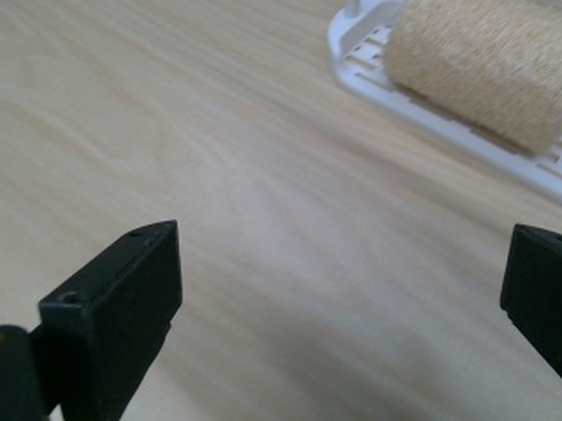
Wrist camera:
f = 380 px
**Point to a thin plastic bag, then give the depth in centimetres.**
I don't see the thin plastic bag anywhere in the frame.

